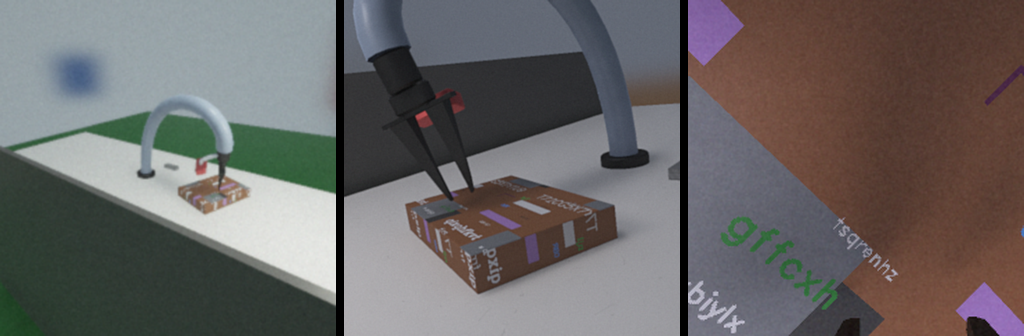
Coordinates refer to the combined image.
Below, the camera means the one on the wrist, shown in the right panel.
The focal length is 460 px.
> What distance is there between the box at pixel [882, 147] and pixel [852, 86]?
1.7 cm or so.
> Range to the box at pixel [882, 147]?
I'd estimate 11.8 cm.
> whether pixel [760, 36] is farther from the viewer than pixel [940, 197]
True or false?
False
